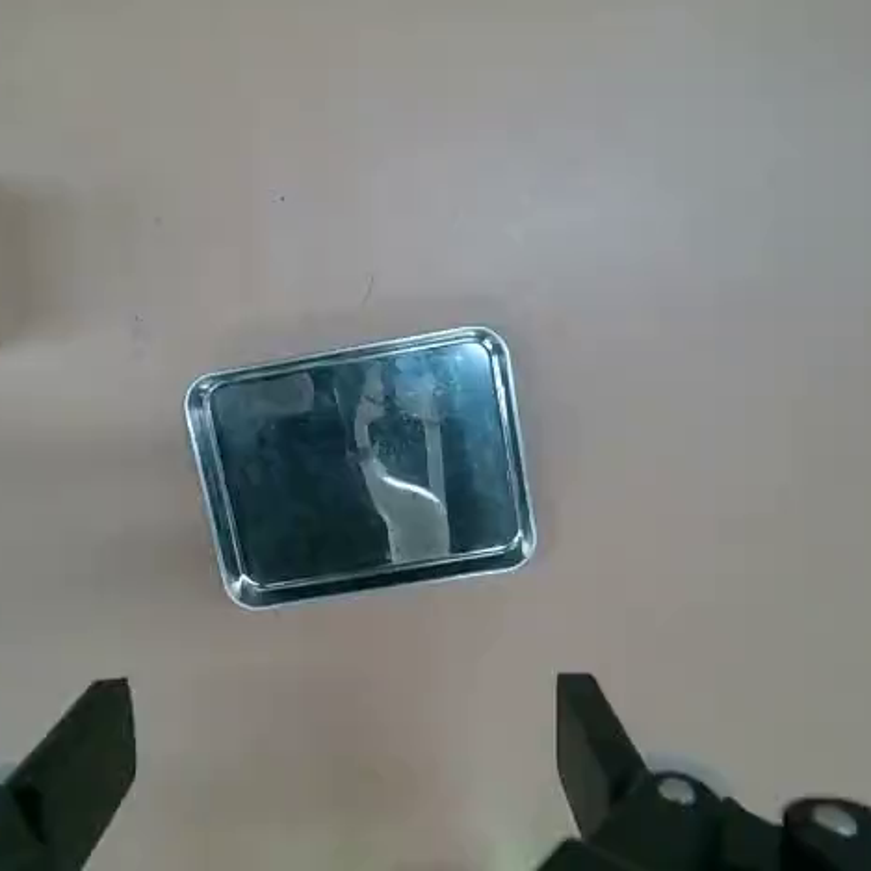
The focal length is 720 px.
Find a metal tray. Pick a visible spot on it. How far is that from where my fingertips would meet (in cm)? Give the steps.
Where the fingertips would meet: pixel (351, 680), depth ≈ 15.6 cm
Metal tray: pixel (361, 467), depth ≈ 59.9 cm
Ahead = object depth - fingertip depth = 59.9 - 15.6 = 44.3 cm
Right of the fingertips ≈ -1.6 cm
Down from the fingertips ≈ -2.3 cm
Total distance = √(ahead² + right² + down²) = √(44.3² + (-1.6)² + (-2.3)²) = 44.4 cm
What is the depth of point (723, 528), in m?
0.600
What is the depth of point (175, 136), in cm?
57.2
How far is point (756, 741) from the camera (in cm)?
62.7
